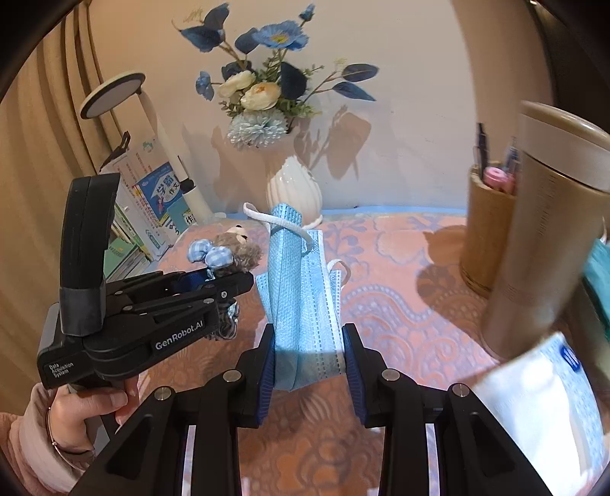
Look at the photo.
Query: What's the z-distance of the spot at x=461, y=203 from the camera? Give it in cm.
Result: about 33.2 cm
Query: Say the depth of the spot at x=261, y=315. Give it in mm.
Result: about 281 mm
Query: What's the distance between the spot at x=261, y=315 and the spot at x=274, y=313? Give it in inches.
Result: about 6.6 in
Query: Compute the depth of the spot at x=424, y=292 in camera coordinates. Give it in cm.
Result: about 23.2 cm
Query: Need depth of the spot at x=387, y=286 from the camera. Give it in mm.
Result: about 256 mm
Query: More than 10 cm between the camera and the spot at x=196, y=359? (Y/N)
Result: Y
